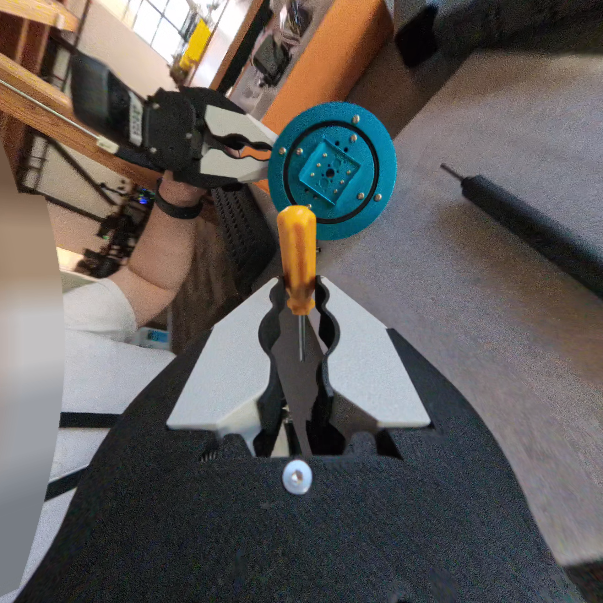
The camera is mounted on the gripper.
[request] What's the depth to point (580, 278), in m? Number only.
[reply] 0.129
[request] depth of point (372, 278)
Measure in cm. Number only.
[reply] 23.3
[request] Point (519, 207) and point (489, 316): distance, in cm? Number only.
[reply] 6.9
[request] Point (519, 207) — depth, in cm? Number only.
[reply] 15.5
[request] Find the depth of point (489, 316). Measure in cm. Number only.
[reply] 15.9
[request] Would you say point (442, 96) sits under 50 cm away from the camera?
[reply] Yes.
